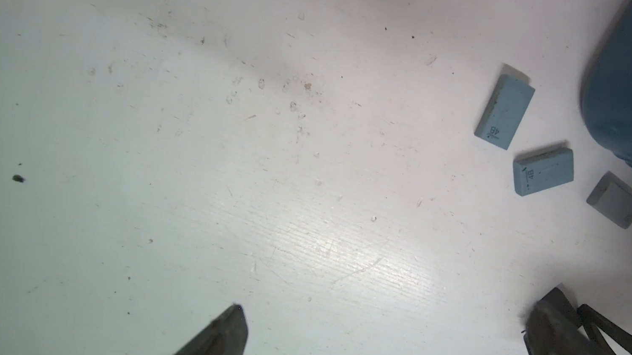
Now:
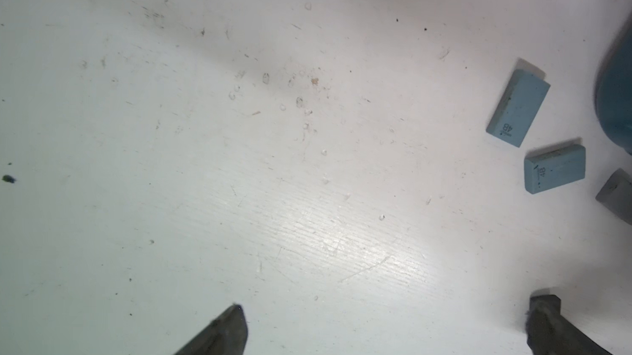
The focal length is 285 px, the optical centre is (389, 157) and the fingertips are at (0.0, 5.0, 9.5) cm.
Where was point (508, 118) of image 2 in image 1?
[494, 121]
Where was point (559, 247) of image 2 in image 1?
[551, 250]
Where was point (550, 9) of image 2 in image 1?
[532, 17]
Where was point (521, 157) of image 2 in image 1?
[510, 160]
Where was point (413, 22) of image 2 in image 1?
[401, 31]
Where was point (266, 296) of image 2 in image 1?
[260, 296]
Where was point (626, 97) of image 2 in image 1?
[608, 99]
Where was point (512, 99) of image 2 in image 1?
[498, 103]
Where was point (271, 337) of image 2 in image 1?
[265, 338]
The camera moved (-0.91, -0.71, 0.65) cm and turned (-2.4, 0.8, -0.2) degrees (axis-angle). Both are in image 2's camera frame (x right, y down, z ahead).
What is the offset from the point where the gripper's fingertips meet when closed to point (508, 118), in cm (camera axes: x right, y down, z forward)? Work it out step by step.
In image 1: (494, 121)
Lens distortion: small
Corrected for the turn = (494, 121) rotated by (2.4, -0.8, 0.2) degrees = (490, 109)
Shift in x = 490 − 508 = -18 px
Pixels from centre = 490 − 389 = 101 px
Depth = (focal length × move right − pixels from centre × move ahead) ÷ shift = (285 × (-0.91) − 101 × 0.65) ÷ (-18) = (-259.35 − 65.65) ÷ (-18) = -325 ÷ (-18) = 18.1 cm
Right of the camera ≈ 7.6 cm
Down from the camera ≈ -2.3 cm
From the fingertips = (right, down, depth) − fingertips = (7.6, -2.3, 18.1) − (0.0, 5.0, 9.5) = (7.6, -7.3, 8.6) cm
Between the fingers? no
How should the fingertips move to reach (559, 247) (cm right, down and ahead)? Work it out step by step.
In image 1: (551, 250)
Lens distortion: small, but non-square pixels can throw off triangulation
Depth by eye ≈ 24.4 cm
Right of the camera ≈ 14.6 cm
Down from the camera ≈ 7.2 cm
From the fingertips = (right, down, depth) − fingertips = (14.6, 7.2, 24.4) − (0.0, 5.0, 9.5) = (14.6, 2.2, 14.9) cm
Between the fingers? no
